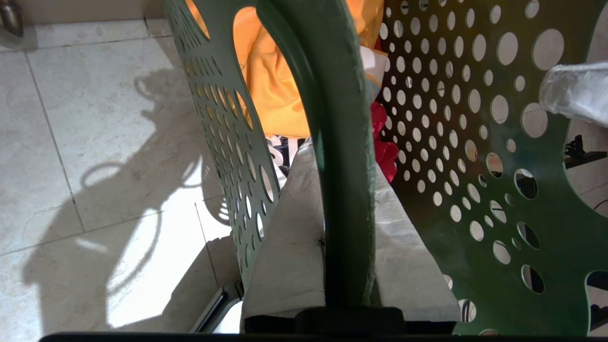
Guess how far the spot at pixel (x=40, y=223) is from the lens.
Close to 55.8 centimetres.
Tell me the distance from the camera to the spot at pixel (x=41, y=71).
That's 56.4 centimetres.
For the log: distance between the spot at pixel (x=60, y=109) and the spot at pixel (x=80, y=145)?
Looks like 7.5 centimetres.
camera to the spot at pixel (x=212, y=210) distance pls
It's roughly 66.5 centimetres from the lens.
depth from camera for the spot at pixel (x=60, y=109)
I'd estimate 57.1 centimetres.
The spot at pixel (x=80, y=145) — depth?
Close to 58.1 centimetres.
